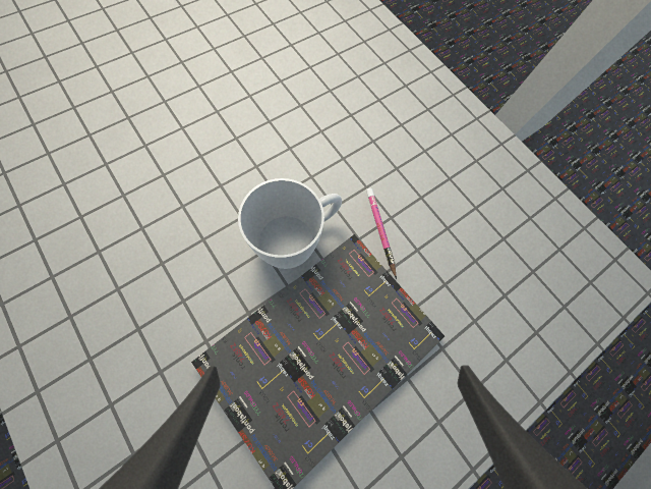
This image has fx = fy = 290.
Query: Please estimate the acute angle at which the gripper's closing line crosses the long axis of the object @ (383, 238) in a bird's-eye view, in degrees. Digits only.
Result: 77
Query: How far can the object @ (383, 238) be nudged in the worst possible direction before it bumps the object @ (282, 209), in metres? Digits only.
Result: 0.055
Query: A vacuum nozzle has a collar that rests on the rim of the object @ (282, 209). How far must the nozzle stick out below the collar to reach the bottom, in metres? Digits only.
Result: 0.077
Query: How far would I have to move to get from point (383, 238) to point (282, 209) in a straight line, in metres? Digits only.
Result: 0.131
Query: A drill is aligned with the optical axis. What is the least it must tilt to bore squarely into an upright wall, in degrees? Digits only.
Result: 72
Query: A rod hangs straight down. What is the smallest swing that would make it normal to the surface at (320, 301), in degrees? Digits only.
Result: 0
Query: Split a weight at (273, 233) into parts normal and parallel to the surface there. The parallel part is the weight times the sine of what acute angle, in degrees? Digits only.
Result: 0
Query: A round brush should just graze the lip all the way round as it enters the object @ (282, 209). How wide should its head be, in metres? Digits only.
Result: 0.080
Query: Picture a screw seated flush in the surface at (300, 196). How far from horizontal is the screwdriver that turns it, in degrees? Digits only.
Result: 3
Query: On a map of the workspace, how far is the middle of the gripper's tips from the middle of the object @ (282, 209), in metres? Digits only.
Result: 0.134
